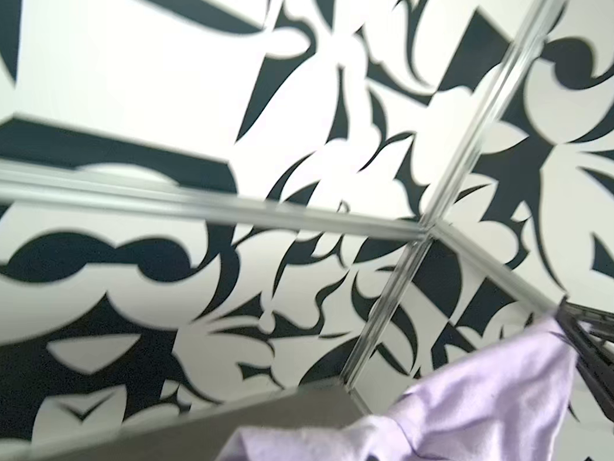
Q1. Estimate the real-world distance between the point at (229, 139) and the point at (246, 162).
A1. Around 43mm

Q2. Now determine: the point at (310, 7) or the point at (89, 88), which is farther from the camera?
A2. The point at (310, 7)

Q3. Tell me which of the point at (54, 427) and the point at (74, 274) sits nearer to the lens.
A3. The point at (74, 274)

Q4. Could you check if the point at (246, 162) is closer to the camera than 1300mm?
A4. Yes

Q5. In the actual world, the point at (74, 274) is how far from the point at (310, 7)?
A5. Around 438mm

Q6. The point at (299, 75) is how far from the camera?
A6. Around 551mm

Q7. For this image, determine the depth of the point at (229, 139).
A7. Around 550mm

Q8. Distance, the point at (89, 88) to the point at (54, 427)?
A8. Around 492mm

